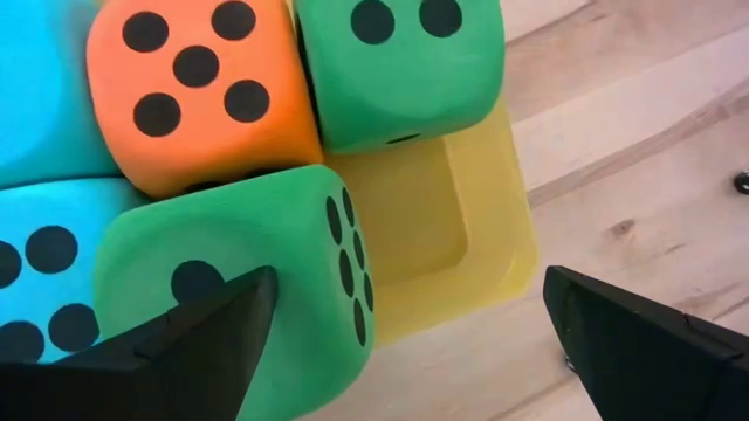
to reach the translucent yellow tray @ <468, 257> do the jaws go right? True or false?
true

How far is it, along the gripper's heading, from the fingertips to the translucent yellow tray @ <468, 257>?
I'd say 4.6 in.

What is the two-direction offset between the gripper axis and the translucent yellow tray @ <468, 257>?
Shift 1.8 in right and 2.0 in down.

